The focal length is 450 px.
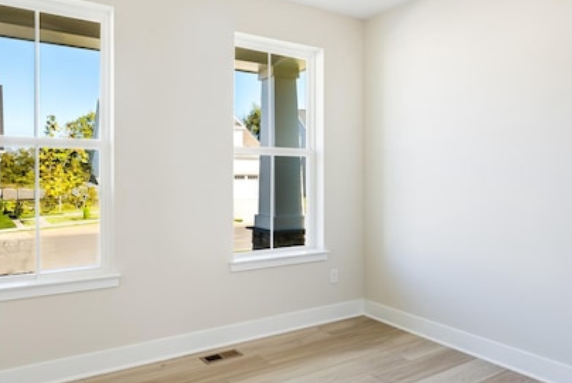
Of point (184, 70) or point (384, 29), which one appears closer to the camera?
point (184, 70)

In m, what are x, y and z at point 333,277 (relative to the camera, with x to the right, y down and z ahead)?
(0.40, 0.73, 3.78)

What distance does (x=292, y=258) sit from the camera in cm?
353

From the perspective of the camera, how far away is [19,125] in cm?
260

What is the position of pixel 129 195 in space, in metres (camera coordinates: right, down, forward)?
(-0.99, 0.02, 2.82)

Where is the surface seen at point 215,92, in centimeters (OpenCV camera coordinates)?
(-50, -69, 316)

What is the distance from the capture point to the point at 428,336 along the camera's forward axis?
3377 mm

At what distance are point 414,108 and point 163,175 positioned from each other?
1.97 meters

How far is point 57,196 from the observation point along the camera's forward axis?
2.71m

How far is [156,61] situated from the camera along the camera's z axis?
291 centimetres

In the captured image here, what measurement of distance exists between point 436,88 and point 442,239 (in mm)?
1109

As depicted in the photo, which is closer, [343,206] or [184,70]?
[184,70]

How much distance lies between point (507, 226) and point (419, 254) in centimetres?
76

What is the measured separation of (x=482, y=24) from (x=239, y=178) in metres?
1.99

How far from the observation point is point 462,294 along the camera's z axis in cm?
316

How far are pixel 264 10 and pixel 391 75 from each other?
1153 millimetres

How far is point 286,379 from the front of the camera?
8.79ft

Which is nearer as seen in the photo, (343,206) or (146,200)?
(146,200)

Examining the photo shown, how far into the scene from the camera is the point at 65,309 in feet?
8.68

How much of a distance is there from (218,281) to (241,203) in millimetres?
610

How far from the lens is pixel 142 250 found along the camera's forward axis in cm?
288
